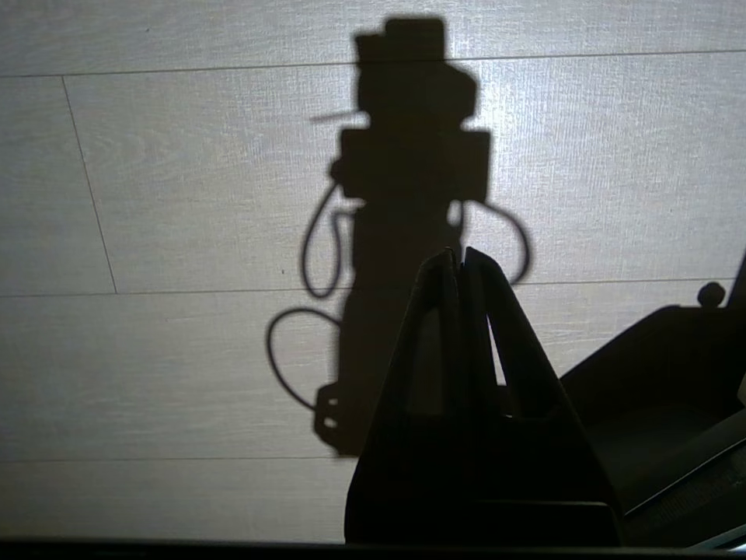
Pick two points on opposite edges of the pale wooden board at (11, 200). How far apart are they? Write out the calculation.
Physical span ≈ 20.0 cm
Endpoints: (8, 79), (14, 294)
Span in pixels = √((14 - 8)² + (294 - 79)²) = 215 px
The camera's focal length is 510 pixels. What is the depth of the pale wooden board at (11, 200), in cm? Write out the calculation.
Distance = focal length × physical span / span in pixels = 510 × 20.0 / 215 = 47.4 cm
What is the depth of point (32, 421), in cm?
54.7
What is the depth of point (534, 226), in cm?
45.9
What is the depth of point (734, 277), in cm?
47.1
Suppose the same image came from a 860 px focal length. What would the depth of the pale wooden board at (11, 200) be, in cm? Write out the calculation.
Distance = focal length × physical span / span in pixels = 860 × 20.0 / 215 = 80.0 cm
